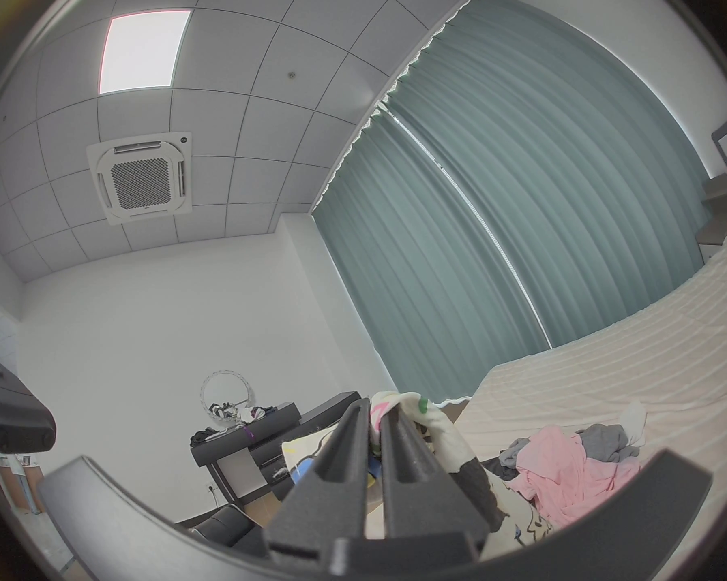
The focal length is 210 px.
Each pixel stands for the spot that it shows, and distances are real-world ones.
The straight-line distance between point [268, 337] and point [387, 118] is 2.58 metres.
In this photo, of point [486, 193] and point [276, 330], the one closer to the camera is point [486, 193].
Between point [352, 212] and point [387, 118], the one more in the foreground is point [387, 118].
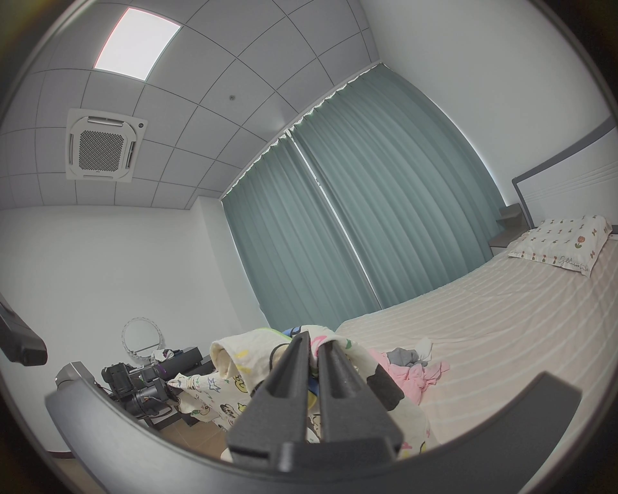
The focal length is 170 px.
The straight-line distance between point [274, 141] and point [352, 102] is 1.19 metres.
In this photo, of point [296, 98] and point [291, 134], the one closer to the camera is point [296, 98].
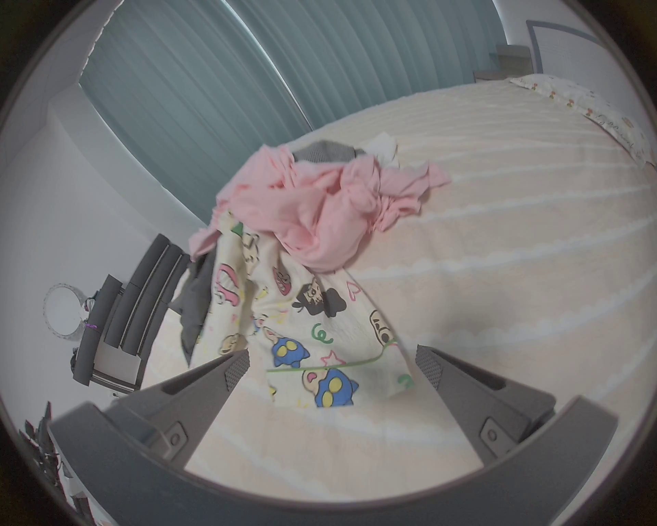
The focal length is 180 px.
The straight-line distance between point [328, 360] and point [304, 330] is 0.04 metres.
In this photo, of point [432, 169] and point [328, 360], the one closer to the camera is point [328, 360].
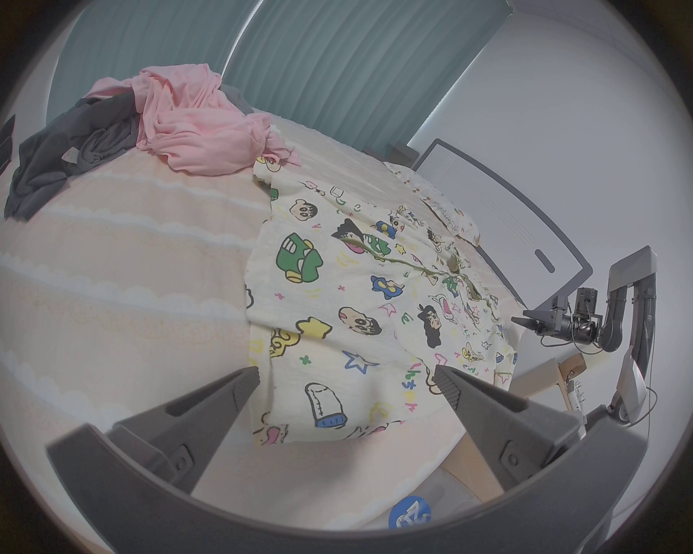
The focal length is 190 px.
The straight-line distance between point [252, 142] and point [229, 414] is 0.32 metres.
In this photo, of point [459, 132] and point [405, 331], the one closer to the camera is point [405, 331].
